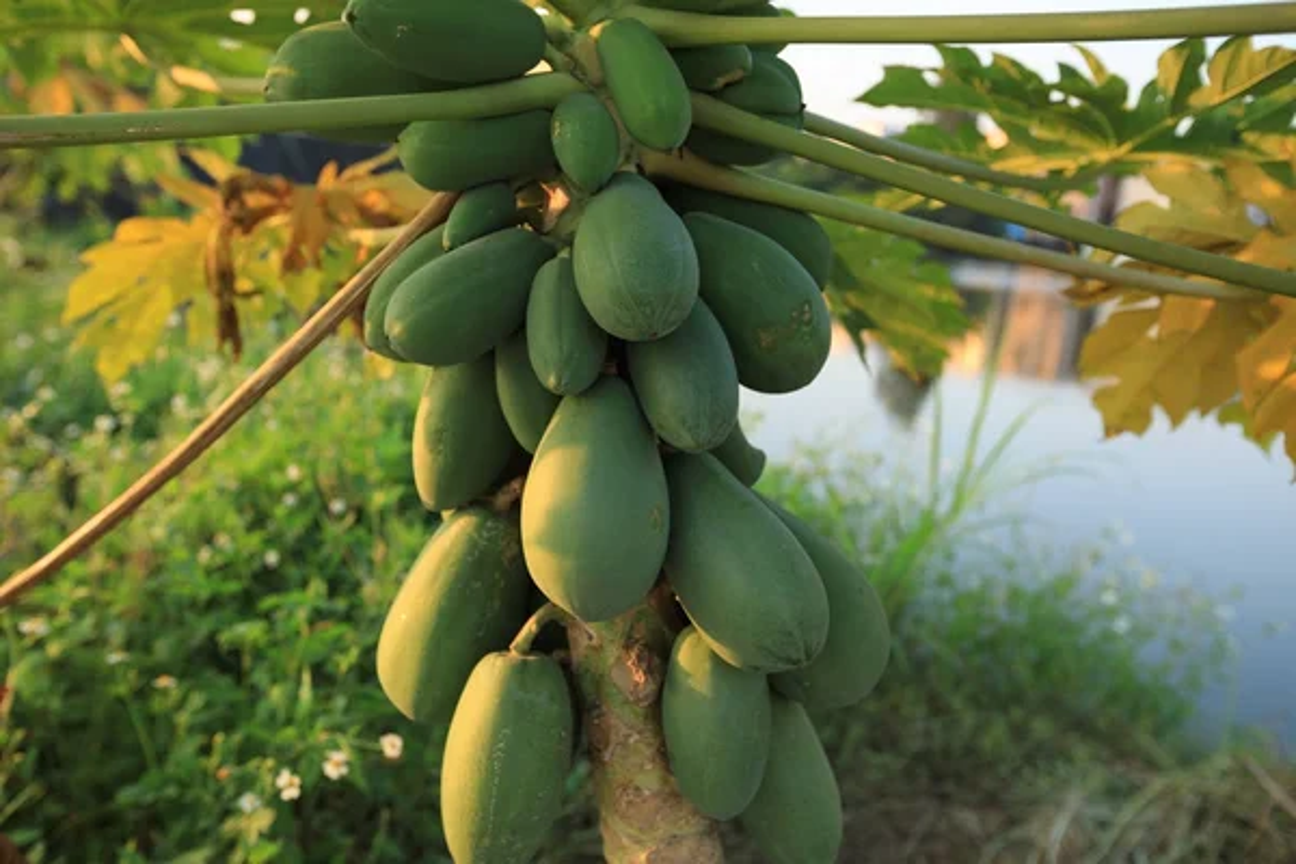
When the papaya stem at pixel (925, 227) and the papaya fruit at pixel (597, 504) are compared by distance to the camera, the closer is the papaya fruit.
